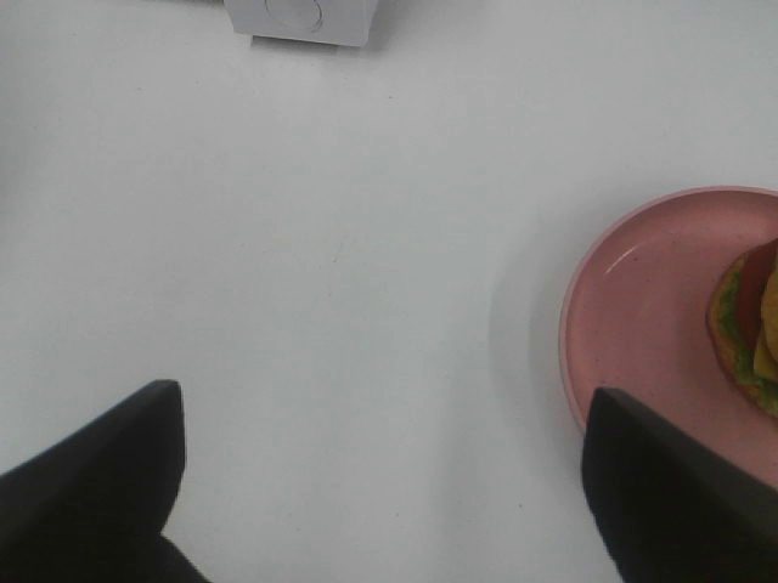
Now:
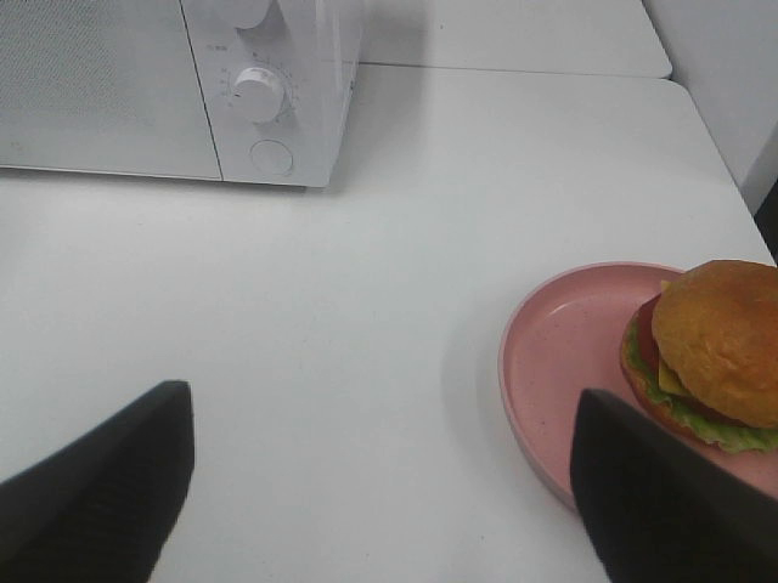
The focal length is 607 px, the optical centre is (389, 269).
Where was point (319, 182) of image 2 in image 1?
[354, 40]
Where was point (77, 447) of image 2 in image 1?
on the gripper
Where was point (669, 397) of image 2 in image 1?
[761, 381]
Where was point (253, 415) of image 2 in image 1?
[281, 352]
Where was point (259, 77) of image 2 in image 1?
out of view
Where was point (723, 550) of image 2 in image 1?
on the gripper
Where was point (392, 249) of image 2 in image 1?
[443, 139]
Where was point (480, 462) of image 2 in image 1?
[528, 423]
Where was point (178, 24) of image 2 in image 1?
out of view
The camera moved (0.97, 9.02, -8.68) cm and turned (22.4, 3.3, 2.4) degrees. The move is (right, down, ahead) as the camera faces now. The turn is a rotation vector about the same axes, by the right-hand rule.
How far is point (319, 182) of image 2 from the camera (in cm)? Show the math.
Same point in image 1: (354, 40)
Lens distortion: small
With the camera's turn undone = (354, 40) rotated by (-22.4, -3.3, -2.4) degrees = (318, 289)
Parallax in y = 289 - 182 = 107 px
Pixels from centre = 289 - 269 = 20 px
Depth = (focal length * move down - pixels from centre * move ahead) / parallax = (607 * 9.02 - 20 * (-8.68)) / 107 = (5475.14 - (-173.6)) / 107 = 5648.74 / 107 = 52.8 cm
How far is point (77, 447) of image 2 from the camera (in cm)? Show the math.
Same point in image 1: it moves with the camera, so can't triangulate
Estimated depth ≈ 8.9 cm
